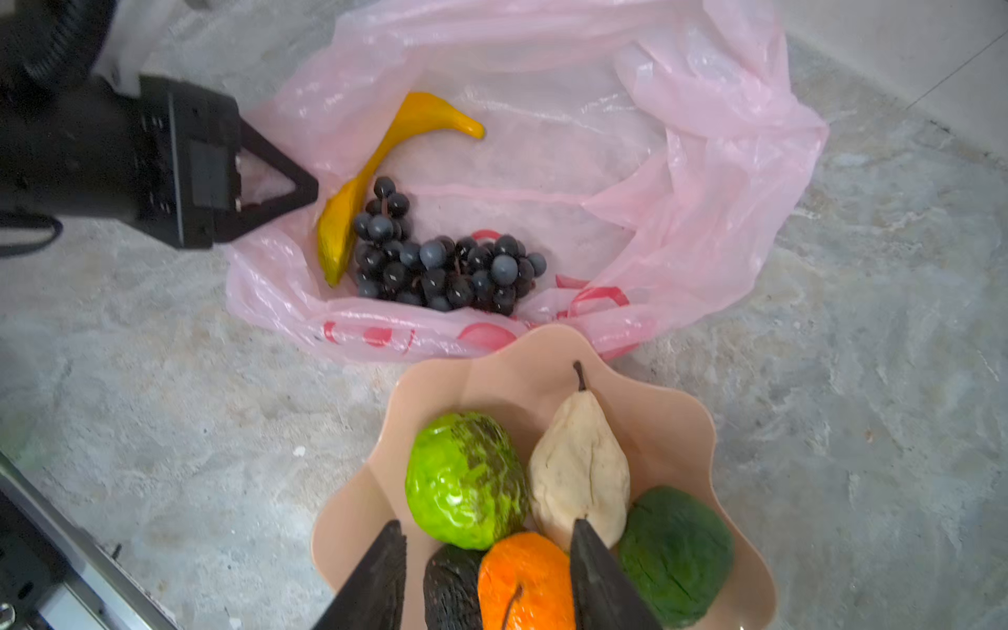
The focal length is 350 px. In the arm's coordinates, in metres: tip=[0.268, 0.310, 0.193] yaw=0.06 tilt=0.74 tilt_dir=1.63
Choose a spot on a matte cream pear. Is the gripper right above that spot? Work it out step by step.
Matte cream pear: at (577, 470)
Going straight down, the gripper lands at: (481, 493)
Offset right in the image ≈ 0.057 m
Offset up in the image ≈ 0.010 m
Image right, in the arm's axes = (cos(yaw), sin(yaw)) = (cos(0.06), sin(0.06)) = (0.998, 0.060)
Image up, in the arm's axes = (-sin(yaw), cos(yaw)) = (-0.060, 0.998)
Move = offset right · image right + offset up · image up = 0.057 · (0.998, 0.060) + 0.010 · (-0.060, 0.998) = (0.056, 0.013) m
Goal = tip + move = (0.268, 0.310) + (0.056, 0.013) = (0.324, 0.323) m
Length of the move = √(0.056² + 0.013²) = 0.057 m
Lined up (within 0.02 m)? 0.057 ≥ 0.02, so no
